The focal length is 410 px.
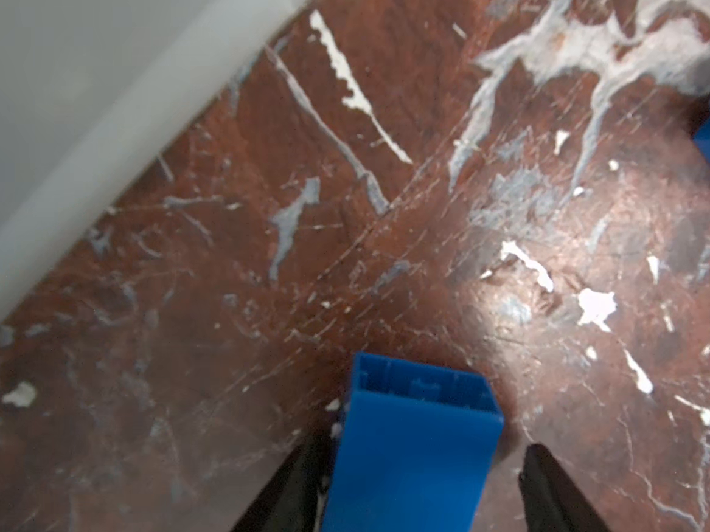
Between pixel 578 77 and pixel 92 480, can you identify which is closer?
pixel 578 77

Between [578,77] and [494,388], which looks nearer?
[578,77]

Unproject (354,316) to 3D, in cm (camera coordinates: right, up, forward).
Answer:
(0.1, -1.0, 9.3)

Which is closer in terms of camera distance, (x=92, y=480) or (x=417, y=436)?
(x=417, y=436)

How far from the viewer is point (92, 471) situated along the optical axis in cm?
10.5

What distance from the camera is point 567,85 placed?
7.8 centimetres

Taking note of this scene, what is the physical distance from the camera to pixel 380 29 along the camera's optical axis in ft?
0.251

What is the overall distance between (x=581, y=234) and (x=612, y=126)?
23mm

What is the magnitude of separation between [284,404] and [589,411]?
0.246ft

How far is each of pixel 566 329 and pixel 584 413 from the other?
0.023 meters

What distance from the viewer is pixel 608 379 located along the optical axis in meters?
0.096

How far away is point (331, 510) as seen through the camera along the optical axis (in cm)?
8.8

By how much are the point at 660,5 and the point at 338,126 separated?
0.232ft

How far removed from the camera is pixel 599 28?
7.4 centimetres

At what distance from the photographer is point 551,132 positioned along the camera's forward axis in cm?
8.0

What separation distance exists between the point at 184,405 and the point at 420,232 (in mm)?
63

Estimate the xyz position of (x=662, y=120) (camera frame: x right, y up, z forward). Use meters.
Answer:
(0.067, 0.030, 0.078)

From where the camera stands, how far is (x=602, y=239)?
0.086 m

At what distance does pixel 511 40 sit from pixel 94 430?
4.65 inches

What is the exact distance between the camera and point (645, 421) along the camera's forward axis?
3.89 inches

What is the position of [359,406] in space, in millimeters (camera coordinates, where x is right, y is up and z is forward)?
(2, -25, 82)
